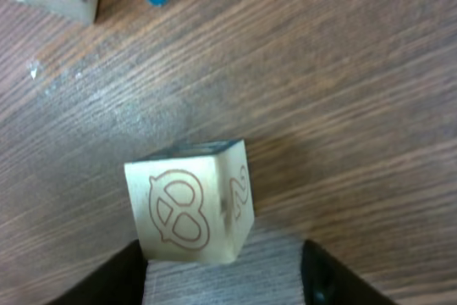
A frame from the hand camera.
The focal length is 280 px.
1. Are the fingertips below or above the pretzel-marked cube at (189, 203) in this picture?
below
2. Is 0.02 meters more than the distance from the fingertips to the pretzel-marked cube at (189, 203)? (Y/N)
N
